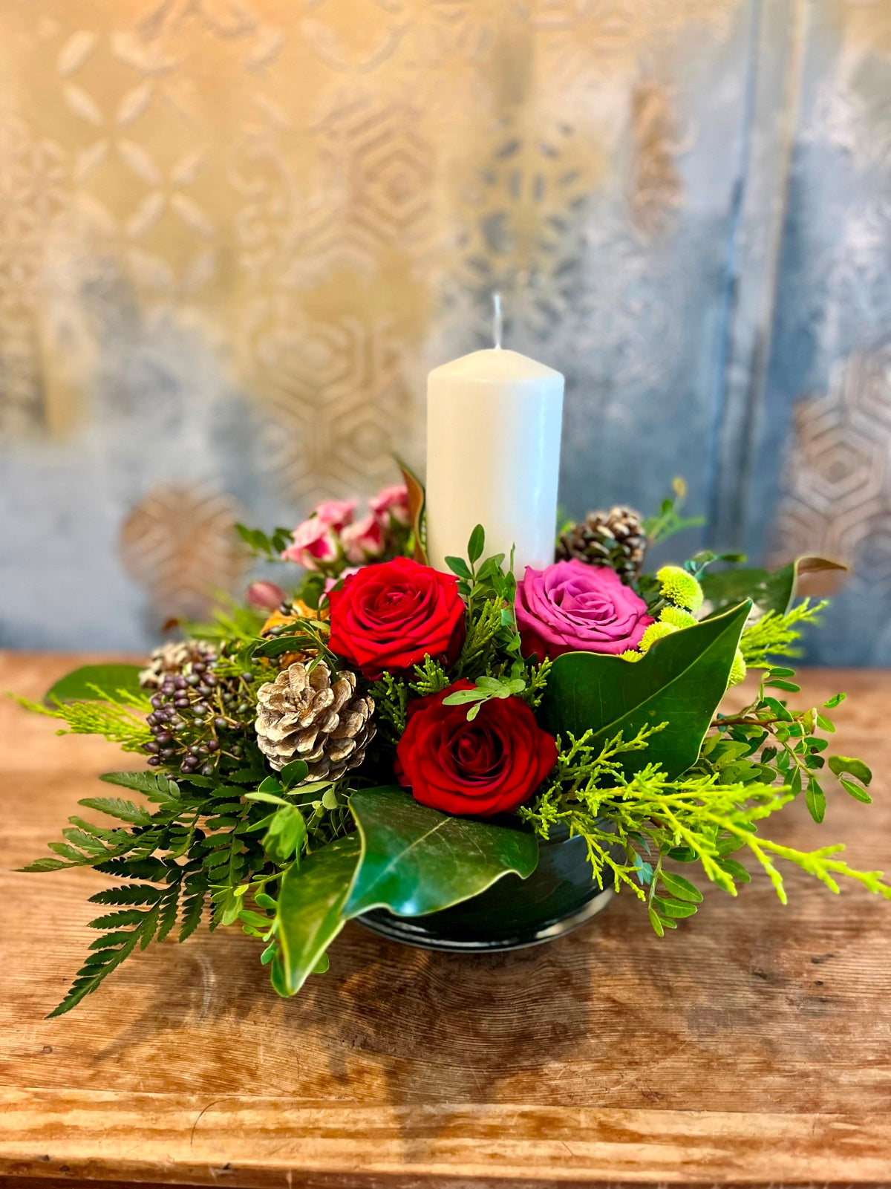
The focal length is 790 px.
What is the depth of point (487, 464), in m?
0.505
